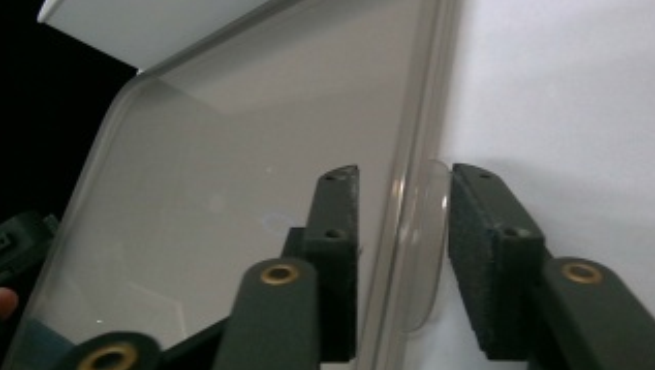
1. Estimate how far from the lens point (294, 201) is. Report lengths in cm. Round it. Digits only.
17
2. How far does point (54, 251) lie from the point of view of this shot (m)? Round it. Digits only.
0.33
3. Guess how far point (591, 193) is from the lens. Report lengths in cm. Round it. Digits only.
9
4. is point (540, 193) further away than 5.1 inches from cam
No.
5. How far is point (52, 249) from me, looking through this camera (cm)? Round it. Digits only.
33
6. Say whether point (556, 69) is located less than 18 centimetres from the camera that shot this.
Yes.
